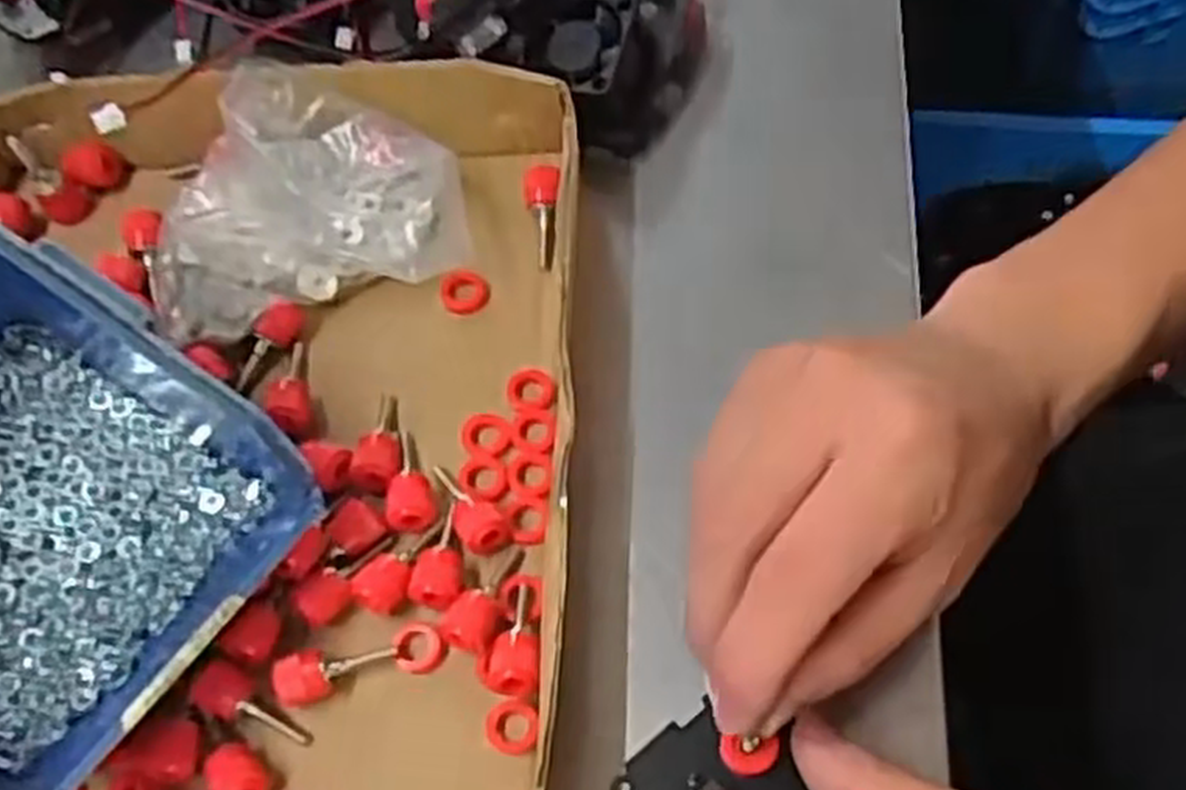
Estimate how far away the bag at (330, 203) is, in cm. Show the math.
Opposite edges: (158, 239), (468, 239)
Physical span ≈ 10.7 cm
Apparent span = 468 − 158 = 310 px
Focal length ≈ 1080 px
Distance from the camera = focal length × physical span / apparent span = 1080 × 10.7 / 310 = 37.3 cm
